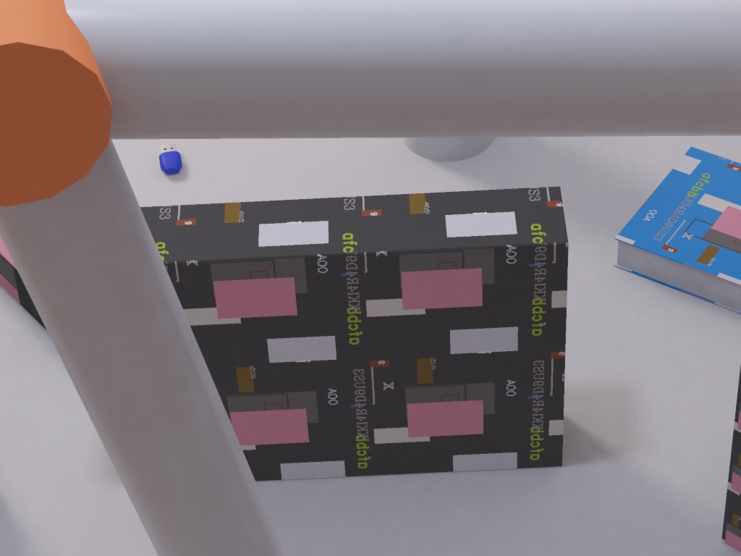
the plug at [170, 159] camera range:
5.2 ft.
sensor-to-box at [380, 327] distance:
4.1 ft.
point [400, 142] z-depth:
5.3 ft.
greater camera distance (point [608, 479], point [158, 146]):
Point [158, 146].
